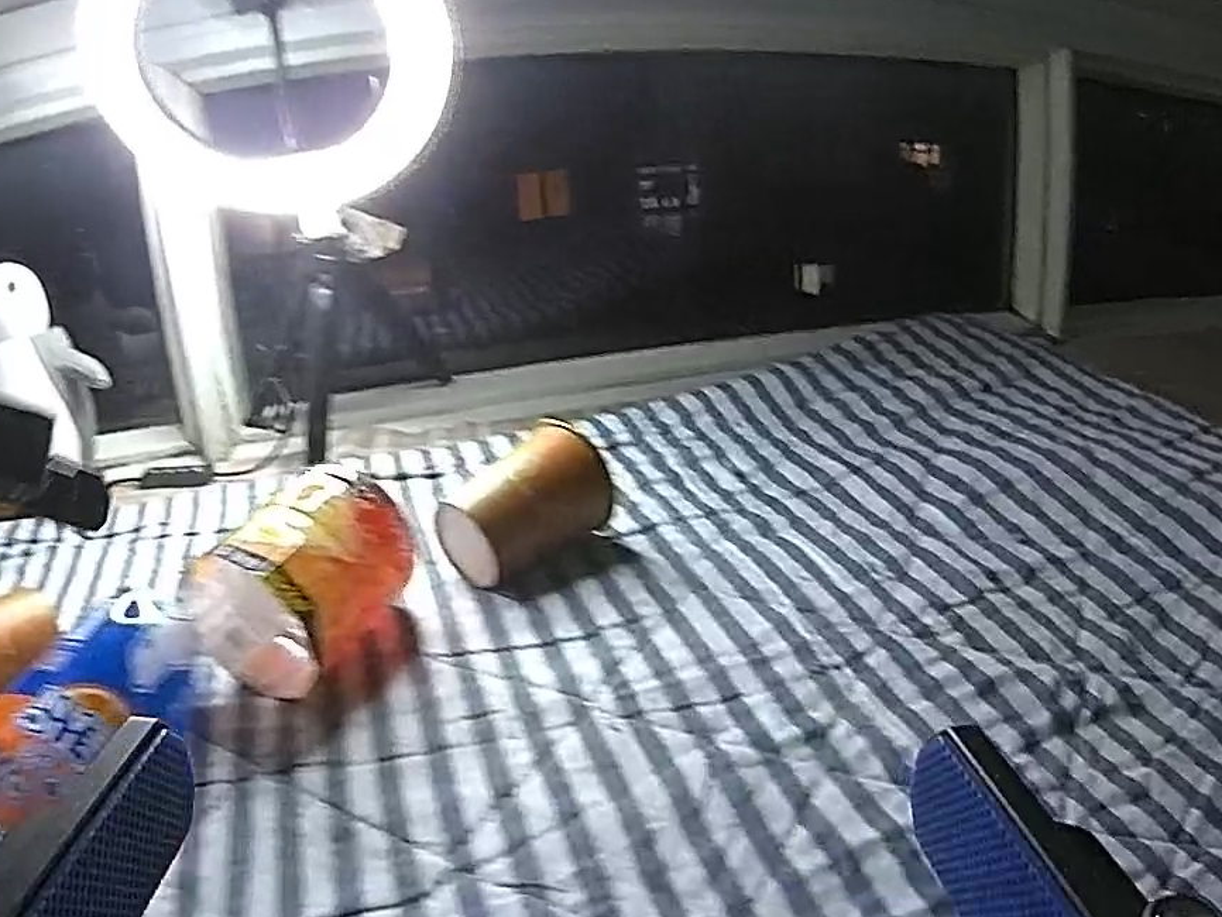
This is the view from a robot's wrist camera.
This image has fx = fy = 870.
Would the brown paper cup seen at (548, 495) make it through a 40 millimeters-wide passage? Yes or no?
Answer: No
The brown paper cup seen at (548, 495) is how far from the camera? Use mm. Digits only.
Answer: 483
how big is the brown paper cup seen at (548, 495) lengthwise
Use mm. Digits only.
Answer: 105
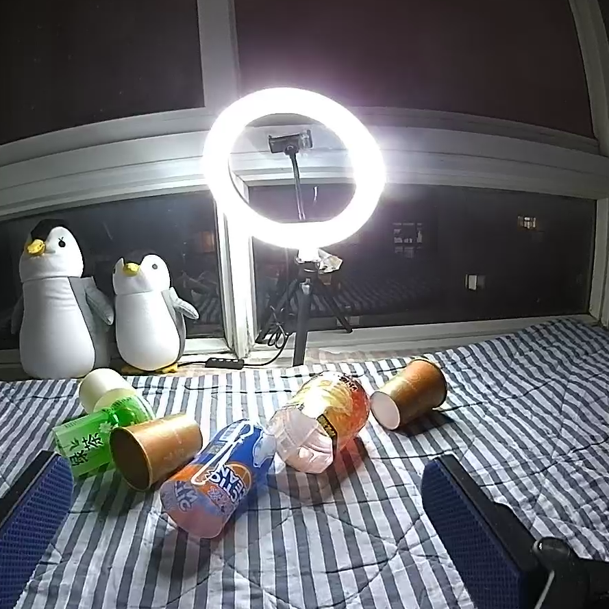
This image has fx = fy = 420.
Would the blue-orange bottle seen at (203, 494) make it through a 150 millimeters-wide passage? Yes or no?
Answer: Yes
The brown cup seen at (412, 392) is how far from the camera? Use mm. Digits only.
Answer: 496
